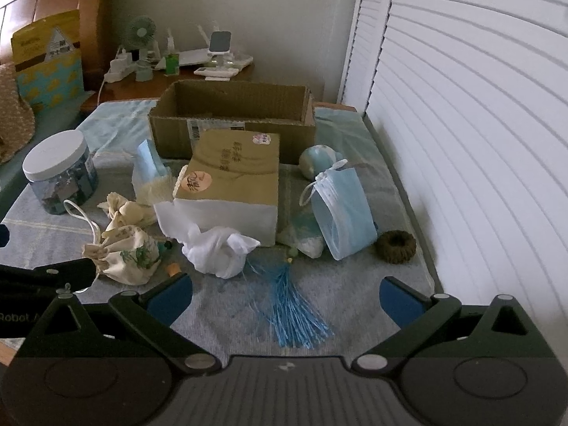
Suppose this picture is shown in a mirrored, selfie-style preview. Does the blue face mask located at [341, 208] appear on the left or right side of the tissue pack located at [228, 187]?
Left.
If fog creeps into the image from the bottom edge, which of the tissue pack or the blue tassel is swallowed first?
The blue tassel.
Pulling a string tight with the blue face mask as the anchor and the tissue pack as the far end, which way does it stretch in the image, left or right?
Left.
